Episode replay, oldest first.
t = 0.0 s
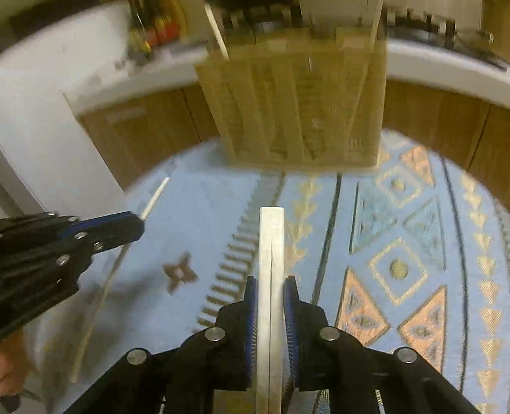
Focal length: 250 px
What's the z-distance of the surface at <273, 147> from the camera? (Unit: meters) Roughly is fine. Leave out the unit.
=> 0.27
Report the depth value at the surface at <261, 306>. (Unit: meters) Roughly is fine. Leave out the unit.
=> 0.11
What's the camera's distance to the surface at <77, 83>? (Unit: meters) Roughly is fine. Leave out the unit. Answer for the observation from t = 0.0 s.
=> 0.54
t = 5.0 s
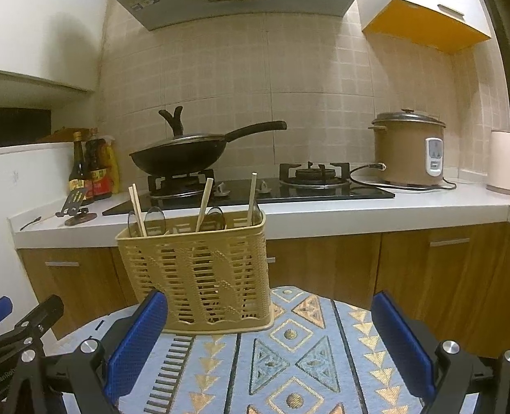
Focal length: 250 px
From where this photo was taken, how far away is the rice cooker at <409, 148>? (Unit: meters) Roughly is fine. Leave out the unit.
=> 0.66
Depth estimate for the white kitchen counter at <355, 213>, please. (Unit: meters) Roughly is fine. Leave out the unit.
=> 0.45
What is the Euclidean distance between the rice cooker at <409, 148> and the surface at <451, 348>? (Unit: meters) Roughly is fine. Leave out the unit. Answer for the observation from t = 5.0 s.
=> 0.77
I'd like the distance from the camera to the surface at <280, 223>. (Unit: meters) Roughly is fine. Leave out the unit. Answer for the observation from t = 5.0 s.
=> 0.46
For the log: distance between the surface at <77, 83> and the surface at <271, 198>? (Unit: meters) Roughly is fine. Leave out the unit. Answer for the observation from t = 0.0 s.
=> 0.70
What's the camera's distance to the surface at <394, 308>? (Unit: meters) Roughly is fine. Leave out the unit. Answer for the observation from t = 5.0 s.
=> 0.08
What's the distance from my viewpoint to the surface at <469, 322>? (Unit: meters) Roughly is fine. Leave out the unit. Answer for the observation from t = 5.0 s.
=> 0.54
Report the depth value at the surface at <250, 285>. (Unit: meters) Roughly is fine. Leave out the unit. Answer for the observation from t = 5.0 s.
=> 0.29
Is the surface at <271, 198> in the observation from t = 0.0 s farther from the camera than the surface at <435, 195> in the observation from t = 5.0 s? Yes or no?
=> no
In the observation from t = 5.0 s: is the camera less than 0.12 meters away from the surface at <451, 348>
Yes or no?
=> yes
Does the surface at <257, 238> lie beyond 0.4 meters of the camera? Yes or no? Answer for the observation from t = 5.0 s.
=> no
